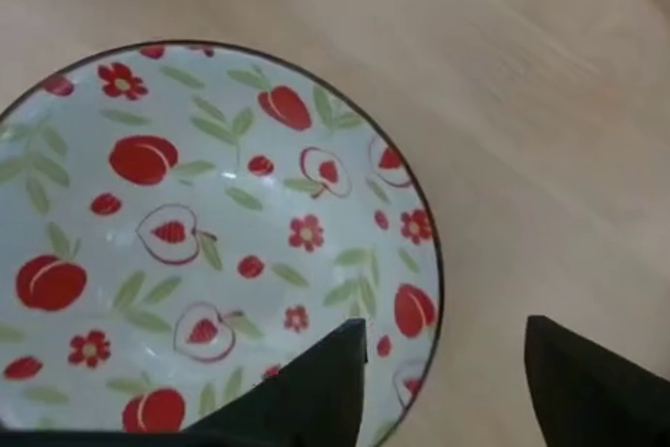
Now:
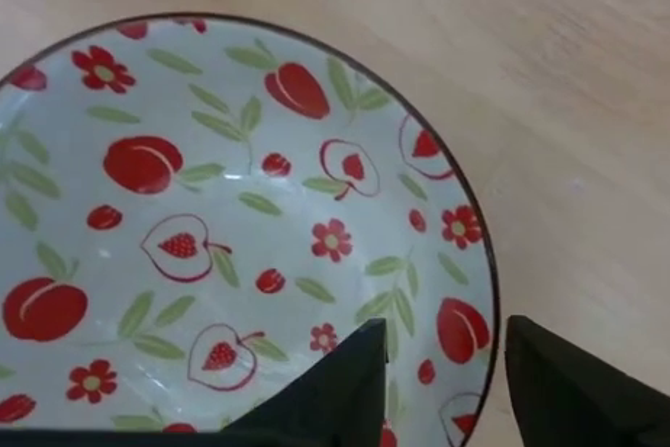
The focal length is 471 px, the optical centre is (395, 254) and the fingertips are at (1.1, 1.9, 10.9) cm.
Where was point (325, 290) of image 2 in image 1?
[299, 276]
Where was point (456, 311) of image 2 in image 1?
[410, 295]
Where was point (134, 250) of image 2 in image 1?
[130, 234]
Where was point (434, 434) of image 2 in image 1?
[388, 395]
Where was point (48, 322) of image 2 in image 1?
[53, 295]
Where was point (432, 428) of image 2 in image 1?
[387, 391]
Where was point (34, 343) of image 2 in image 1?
[41, 312]
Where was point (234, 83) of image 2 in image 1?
[231, 97]
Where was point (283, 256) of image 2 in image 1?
[263, 245]
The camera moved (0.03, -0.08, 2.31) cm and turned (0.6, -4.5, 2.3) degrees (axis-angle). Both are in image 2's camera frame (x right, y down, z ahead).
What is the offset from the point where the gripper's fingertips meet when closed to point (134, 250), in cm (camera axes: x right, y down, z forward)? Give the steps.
In image 1: (130, 234)
Lens distortion: small
Corrected for the turn = (130, 234) rotated by (-0.6, 4.5, -2.3) degrees = (176, 249)
Shift in x = 176 - 134 = 42 px
Pixels from centre = 176 - 395 = -219 px
Depth = (focal length × move right - pixels from centre × move ahead) / shift = (471 × 0.03 - (-219) × 2.31) / 42 = (14.13 - (-505.89)) / 42 = 520.02 / 42 = 12.4 cm
Right of the camera = (x - centre x) × depth / focal length = (134 - 395) × 12.4 / 471 = -6.9 cm
Down from the camera = (y - centre y) × depth / focal length = (250 - 254) × 12.4 / 471 = -0.1 cm
Offset = (right, down, depth) - fingertips = (-6.9, -0.1, 12.4) - (1.1, 1.9, 10.9) = (-8.0, -2.0, 1.5) cm
Would the fingertips close on that exact spot? no
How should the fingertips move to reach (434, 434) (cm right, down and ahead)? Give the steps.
In image 1: (388, 395)
Lens distortion: small
Corrected for the turn = (388, 395) rotated by (-0.6, 4.5, -2.3) degrees = (431, 400)
Shift in y = 400 - 434 = -34 px
Pixels from centre = 400 - 254 = 146 px
Depth = (focal length × move down - pixels from centre × move ahead) / shift = (471 × (-0.08) - 146 × 2.31) / (-34) = (-37.68 - 337.26) / (-34) = -374.94 / (-34) = 11.0 cm
Right of the camera = (x - centre x) × depth / focal length = (434 - 395) × 11.0 / 471 = 0.9 cm
Down from the camera = (y - centre y) × depth / focal length = (434 - 254) × 11.0 / 471 = 4.2 cm
Offset = (right, down, depth) - fingertips = (0.9, 4.2, 11.0) - (1.1, 1.9, 10.9) = (-0.2, 2.3, 0.1) cm
Would the fingertips close on that exact spot? no
